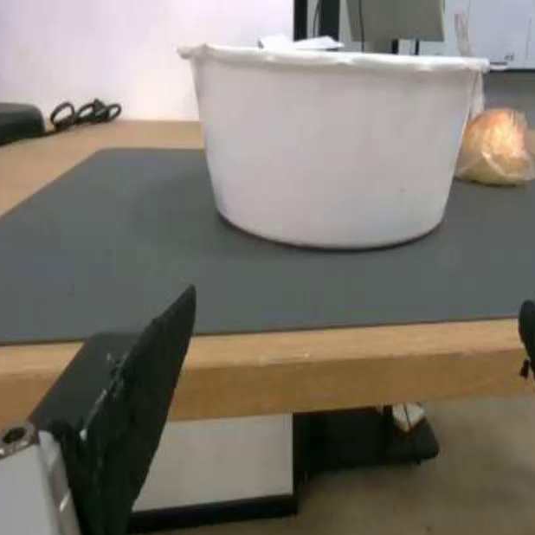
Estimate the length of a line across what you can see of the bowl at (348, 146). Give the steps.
Actual span: about 18.6 cm
Edges: (202, 126), (456, 161)
Span in pixels = sqrt((456 - 202)^2 + (161 - 126)^2) = 256 px
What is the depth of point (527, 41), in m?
2.762
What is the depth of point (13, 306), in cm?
22.7
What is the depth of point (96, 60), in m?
0.726
